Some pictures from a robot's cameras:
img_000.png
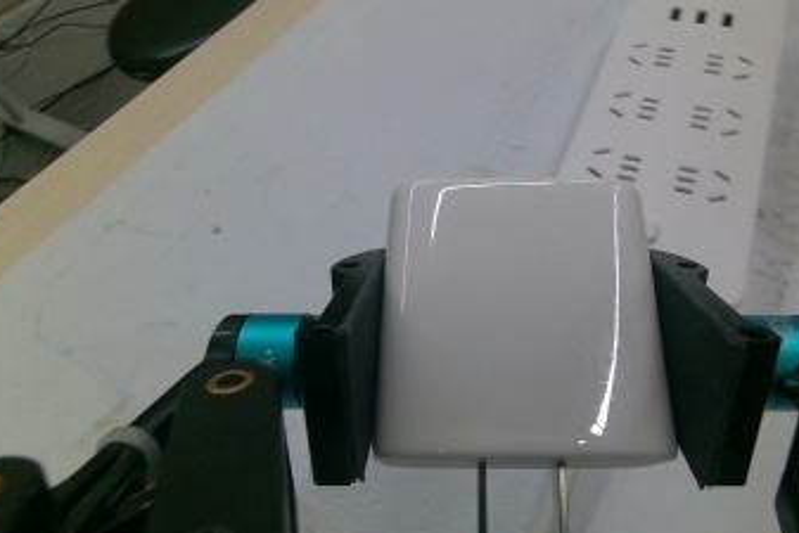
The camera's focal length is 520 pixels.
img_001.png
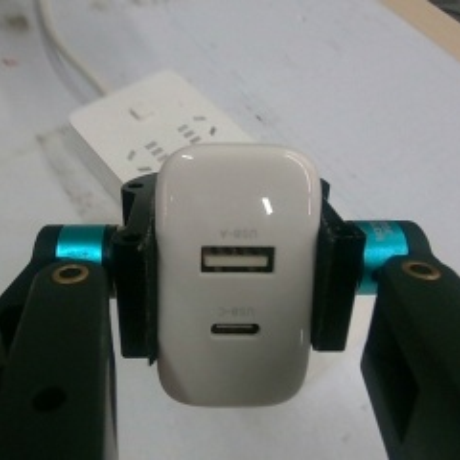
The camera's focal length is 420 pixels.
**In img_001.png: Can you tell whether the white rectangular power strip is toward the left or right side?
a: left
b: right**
a

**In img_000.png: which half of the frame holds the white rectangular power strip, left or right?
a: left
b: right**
b

